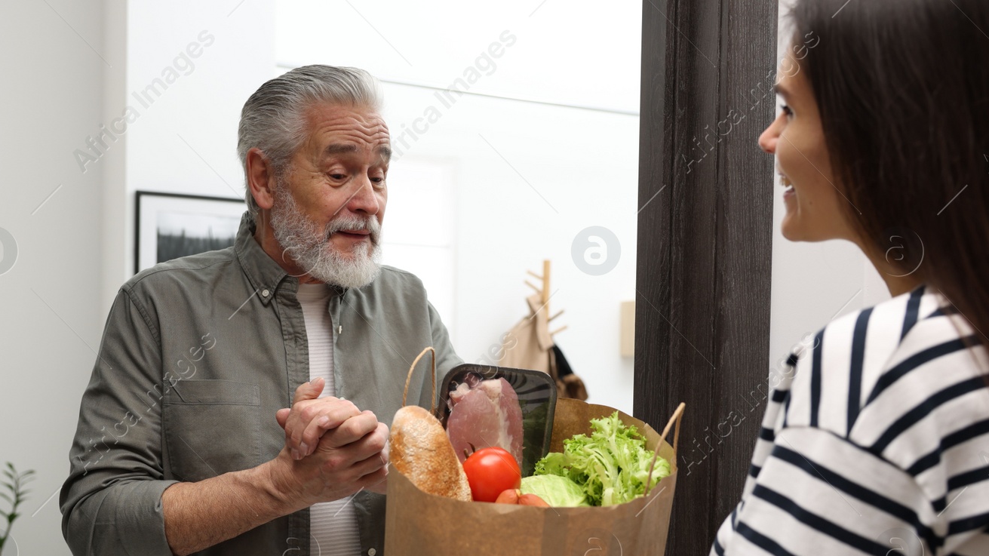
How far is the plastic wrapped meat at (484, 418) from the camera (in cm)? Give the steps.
Opposite edges: (467, 374), (467, 457)
True span ≈ 9.4 cm
Apparent span = 457 - 374 = 83 px
Focal length ≈ 920 px
Distance = focal length × true span / apparent span = 920 × 9.4 / 83 = 104.2 cm
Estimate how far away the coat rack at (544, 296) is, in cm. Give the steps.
Opposite edges: (543, 260), (562, 331)
True span ≈ 33.6 cm
Apparent span = √((562 - 543)² + (331 - 260)²) = 73 px
Distance = focal length × true span / apparent span = 920 × 33.6 / 73 = 423.5 cm
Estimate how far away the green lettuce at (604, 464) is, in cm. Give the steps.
Opposite edges: (552, 506), (642, 434)
True span ≈ 11.9 cm
Apparent span = √((642 - 552)² + (506 - 434)²) = 115 px
Distance = focal length × true span / apparent span = 920 × 11.9 / 115 = 95.2 cm
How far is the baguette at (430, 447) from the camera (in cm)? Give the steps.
Opposite edges: (409, 405), (452, 498)
True span ≈ 9.6 cm
Apparent span = √((452 - 409)² + (498 - 405)²) = 102 px
Distance = focal length × true span / apparent span = 920 × 9.6 / 102 = 86.6 cm
